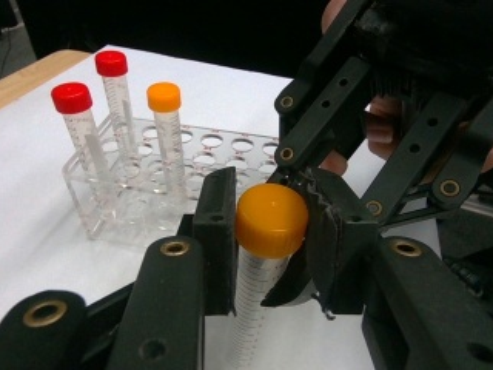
Q1. If a sideways scanning beam hits the orange cap @ (271, 208) after the red cap @ (71, 96), is it travelling toward the left or right?
(A) left
(B) right
A1. B

Q2. If the gripper were directly over the red cap @ (71, 96) but should be over the orange cap @ (271, 208), which way should it shift to correct the error, left or right?
(A) right
(B) left
A2. A

Q3. Suppose both were swapped for identical balls at the same spots. Which ball would appear tinier, the red cap @ (71, 96) or the orange cap @ (271, 208)?
(A) the orange cap
(B) the red cap
A3. B

